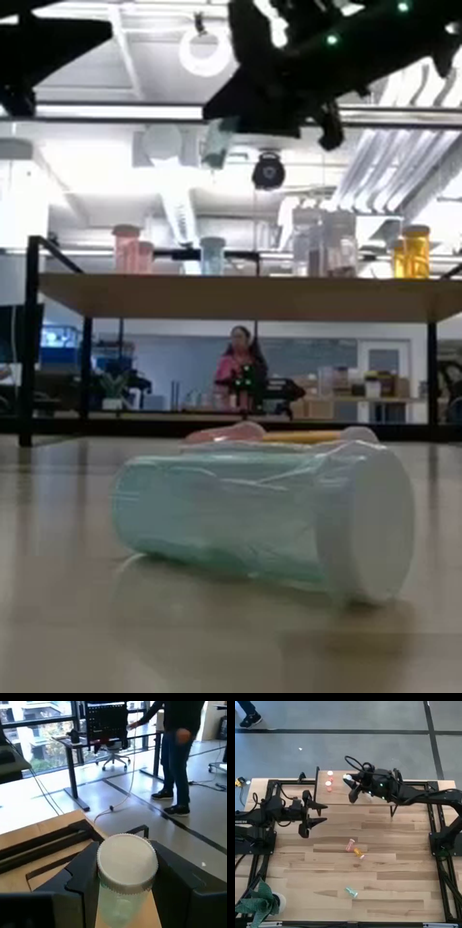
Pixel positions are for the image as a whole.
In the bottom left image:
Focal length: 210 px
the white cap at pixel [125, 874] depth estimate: 8.0 centimetres
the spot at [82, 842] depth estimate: 59.3 centimetres
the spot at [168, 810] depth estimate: 230.4 centimetres
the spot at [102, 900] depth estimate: 9.9 centimetres
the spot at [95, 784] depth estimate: 303.6 centimetres
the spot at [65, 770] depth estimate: 353.2 centimetres
